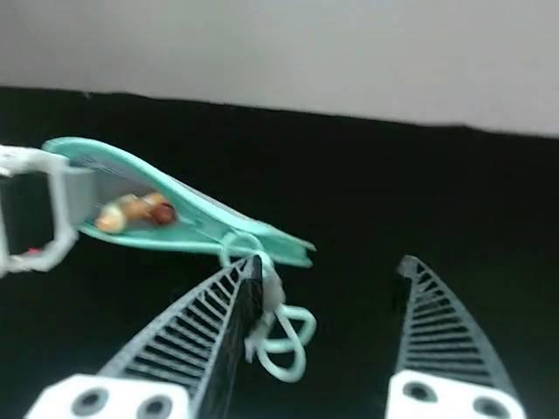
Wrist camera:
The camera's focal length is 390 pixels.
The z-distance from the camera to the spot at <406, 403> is 7.2 centimeters.
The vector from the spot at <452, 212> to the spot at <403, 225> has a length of 5.2 centimeters.
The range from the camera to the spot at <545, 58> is 36.6 centimeters.
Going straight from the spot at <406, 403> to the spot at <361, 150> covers 39.7 centimeters.
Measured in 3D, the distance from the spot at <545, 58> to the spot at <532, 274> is 20.1 centimeters.
